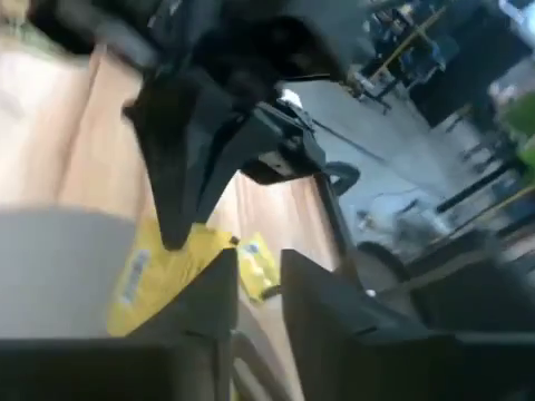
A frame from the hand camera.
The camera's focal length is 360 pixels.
Question: Compute the depth of the yellow packet at (x=161, y=271) in camera coordinates. I need it in m. No need to be exact. Answer in a sentence.
Answer: Looking through the camera, the yellow packet at (x=161, y=271) is about 0.17 metres away.

Question: Should the hand be moved left or right to match up with the yellow packet at (x=161, y=271)? Answer in a sentence.
Answer: For alignment with the yellow packet at (x=161, y=271), the direction of travel is left.

